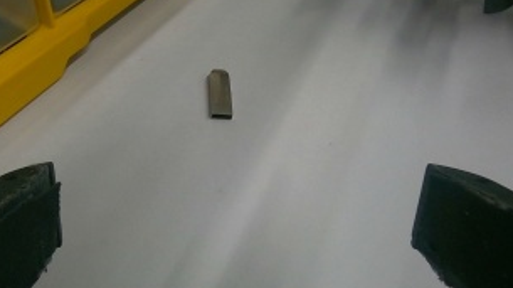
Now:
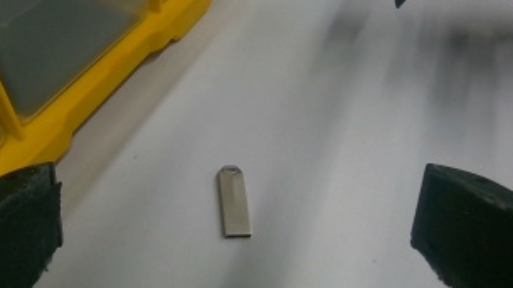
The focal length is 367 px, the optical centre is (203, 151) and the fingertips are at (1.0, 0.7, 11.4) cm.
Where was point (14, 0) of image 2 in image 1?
out of view
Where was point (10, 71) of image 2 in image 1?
out of view
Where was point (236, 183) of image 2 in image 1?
[223, 82]
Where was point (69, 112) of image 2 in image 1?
[91, 13]
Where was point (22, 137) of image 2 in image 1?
[52, 25]
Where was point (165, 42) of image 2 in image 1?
out of view
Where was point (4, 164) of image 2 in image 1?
[36, 44]
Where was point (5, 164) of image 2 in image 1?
[37, 44]
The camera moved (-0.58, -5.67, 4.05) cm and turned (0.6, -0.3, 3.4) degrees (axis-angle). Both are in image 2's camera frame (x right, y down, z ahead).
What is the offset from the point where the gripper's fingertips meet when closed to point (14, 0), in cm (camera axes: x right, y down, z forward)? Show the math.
Match in image 1: out of view, so can't triangulate
Estimated depth ~ 13.1 cm
Right of the camera = (x - centre x) * depth / focal length = (14 - 203) * 13.1 / 367 = -6.7 cm
Down from the camera = (y - centre y) * depth / focal length = (0 - 151) * 13.1 / 367 = -5.4 cm
Offset = (right, down, depth) - fingertips = (-6.7, -5.4, 13.1) - (1.0, 0.7, 11.4) = (-7.7, -6.1, 1.7) cm
Between the fingers? no
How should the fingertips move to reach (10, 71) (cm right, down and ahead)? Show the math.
Match in image 1: out of view, so can't triangulate
Estimated depth ~ 14.4 cm
Right of the camera = (x - centre x) * depth / focal length = (10 - 203) * 14.4 / 367 = -7.6 cm
Down from the camera = (y - centre y) * depth / focal length = (71 - 151) * 14.4 / 367 = -3.1 cm
Offset = (right, down, depth) - fingertips = (-7.6, -3.1, 14.4) - (1.0, 0.7, 11.4) = (-8.6, -3.8, 3.0) cm
Between the fingers? no
